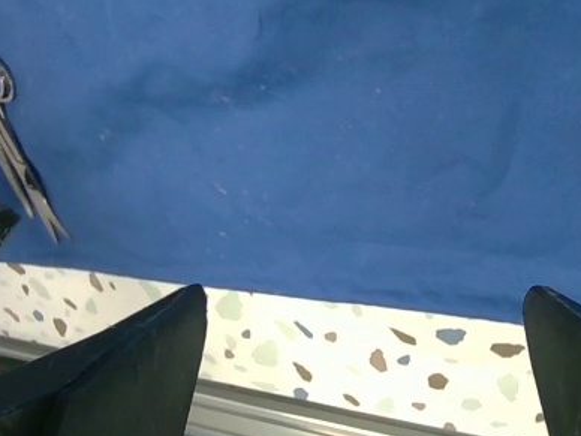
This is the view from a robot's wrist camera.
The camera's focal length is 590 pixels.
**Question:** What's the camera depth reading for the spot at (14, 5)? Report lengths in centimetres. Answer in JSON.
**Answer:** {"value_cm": 34.3}

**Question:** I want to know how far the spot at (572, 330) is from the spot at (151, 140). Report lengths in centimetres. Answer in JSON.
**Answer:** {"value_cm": 27.2}

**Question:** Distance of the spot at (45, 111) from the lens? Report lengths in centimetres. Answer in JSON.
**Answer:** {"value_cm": 37.2}

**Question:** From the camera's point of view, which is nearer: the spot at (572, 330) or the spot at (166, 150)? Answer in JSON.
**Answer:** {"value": "spot at (572, 330)"}

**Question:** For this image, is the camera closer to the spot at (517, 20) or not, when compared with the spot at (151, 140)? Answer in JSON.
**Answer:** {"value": true}

